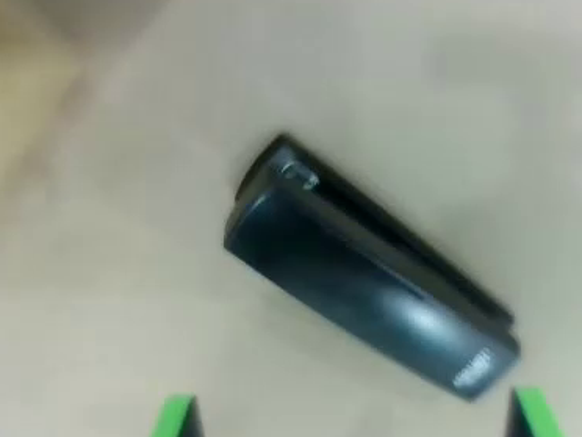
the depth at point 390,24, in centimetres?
The depth of point 390,24 is 19.3 cm.

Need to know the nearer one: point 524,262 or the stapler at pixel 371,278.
For point 524,262 versus the stapler at pixel 371,278, closer to the camera is the stapler at pixel 371,278.

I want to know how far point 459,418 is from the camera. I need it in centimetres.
The camera sees point 459,418 at a depth of 23.5 cm.

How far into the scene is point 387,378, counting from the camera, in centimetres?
Along the camera's viewing axis, point 387,378 is 23.5 cm out.

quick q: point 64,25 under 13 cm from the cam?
no

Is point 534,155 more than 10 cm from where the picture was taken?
yes

